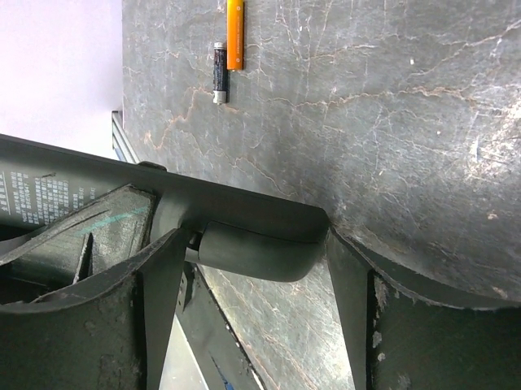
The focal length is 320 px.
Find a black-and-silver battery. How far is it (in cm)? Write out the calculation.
Pixel: (220, 48)
Endpoints: (220, 42), (220, 103)
Span in pixels = 103 - 42 = 61 px
Physical span ~ 4.1 cm
Distance from the camera = focal length * physical span / span in pixels = 320 * 4.1 / 61 = 21.5 cm
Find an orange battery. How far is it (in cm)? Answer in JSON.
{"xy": [236, 45], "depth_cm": 20.6}
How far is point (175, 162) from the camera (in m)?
0.35
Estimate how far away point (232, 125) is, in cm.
23.8
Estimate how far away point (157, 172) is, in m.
0.15
